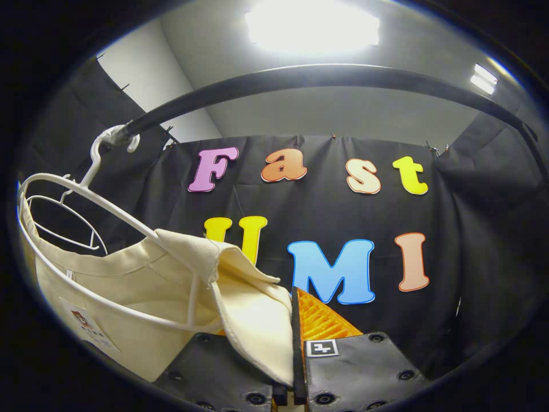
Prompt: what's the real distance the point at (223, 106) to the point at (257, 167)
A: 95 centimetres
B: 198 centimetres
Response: B

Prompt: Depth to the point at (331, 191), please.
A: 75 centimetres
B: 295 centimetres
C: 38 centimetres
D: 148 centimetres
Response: A

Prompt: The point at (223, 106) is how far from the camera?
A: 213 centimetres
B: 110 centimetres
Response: A

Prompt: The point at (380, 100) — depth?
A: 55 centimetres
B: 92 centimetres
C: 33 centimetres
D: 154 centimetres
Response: D

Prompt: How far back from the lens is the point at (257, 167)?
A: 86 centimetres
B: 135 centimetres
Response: A

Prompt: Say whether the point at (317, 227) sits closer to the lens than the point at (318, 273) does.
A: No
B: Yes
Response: A

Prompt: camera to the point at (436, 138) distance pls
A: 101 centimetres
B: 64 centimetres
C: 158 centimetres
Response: C

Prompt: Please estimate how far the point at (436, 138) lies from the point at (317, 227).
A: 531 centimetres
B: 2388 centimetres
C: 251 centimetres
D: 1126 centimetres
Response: C

